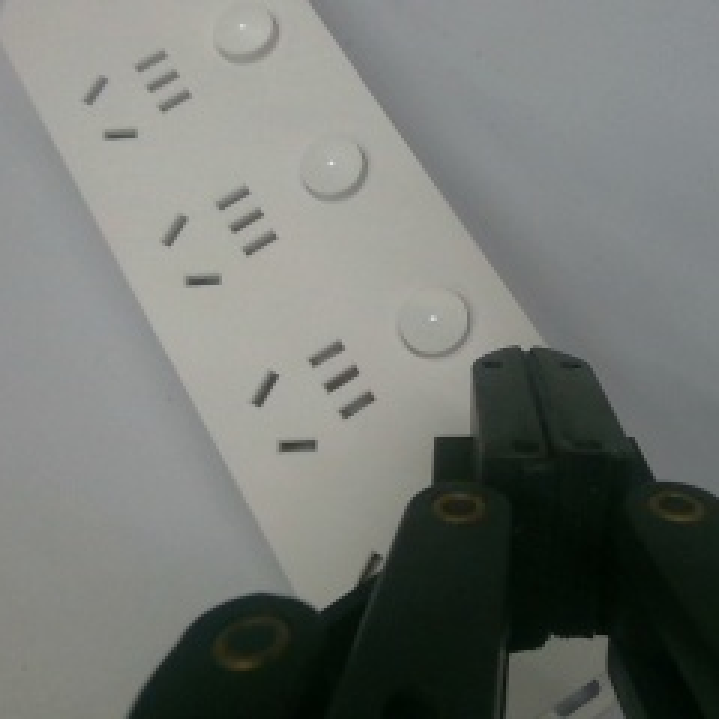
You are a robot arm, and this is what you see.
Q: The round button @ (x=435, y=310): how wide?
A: 1.4 centimeters
